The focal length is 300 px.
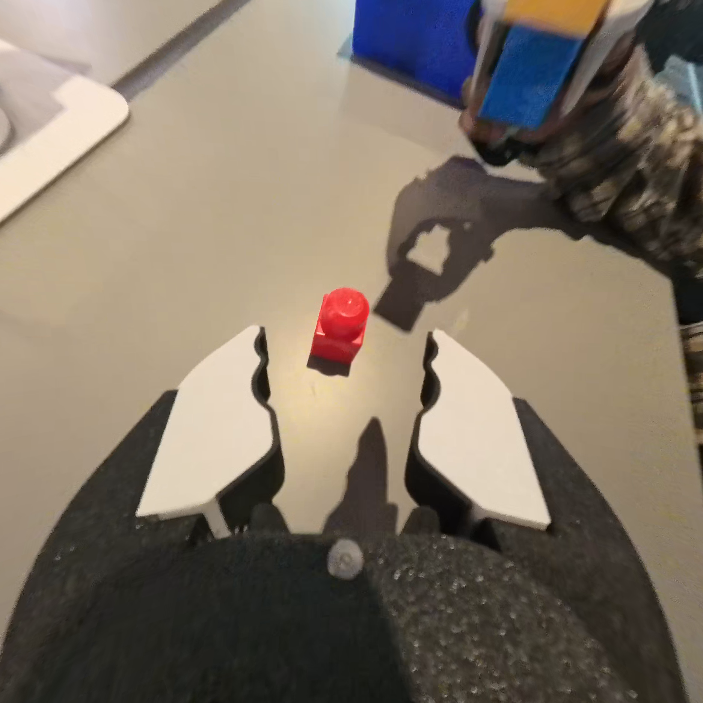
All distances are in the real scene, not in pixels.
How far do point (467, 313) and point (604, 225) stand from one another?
0.768ft

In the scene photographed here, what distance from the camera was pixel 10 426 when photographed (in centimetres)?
17.1

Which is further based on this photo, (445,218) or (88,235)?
(445,218)

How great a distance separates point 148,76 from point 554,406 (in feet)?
1.586

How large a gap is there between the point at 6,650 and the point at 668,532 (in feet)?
1.146

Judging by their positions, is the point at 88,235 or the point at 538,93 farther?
the point at 88,235

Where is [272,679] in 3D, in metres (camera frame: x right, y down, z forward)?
(-0.010, 0.041, 0.038)

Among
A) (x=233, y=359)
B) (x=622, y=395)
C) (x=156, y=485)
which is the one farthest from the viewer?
(x=622, y=395)

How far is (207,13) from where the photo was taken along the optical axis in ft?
1.156

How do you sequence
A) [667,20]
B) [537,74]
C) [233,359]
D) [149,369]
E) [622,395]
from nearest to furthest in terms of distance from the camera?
[233,359] → [537,74] → [149,369] → [622,395] → [667,20]

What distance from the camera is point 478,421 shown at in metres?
0.081

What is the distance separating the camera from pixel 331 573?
0.048 m

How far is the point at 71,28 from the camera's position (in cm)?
29.9

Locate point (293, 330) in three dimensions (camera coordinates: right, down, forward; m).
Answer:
(-0.044, -0.016, 0.227)

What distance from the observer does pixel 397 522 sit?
19.2cm

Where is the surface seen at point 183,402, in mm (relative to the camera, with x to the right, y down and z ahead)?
(-47, 14, 84)

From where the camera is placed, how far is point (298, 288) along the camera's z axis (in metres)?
0.242

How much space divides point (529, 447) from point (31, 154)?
378 mm

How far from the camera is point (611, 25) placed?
0.424ft

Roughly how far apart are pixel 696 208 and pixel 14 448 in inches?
21.74

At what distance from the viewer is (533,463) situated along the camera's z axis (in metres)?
0.071

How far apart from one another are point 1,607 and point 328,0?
67.9cm

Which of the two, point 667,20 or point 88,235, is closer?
point 88,235
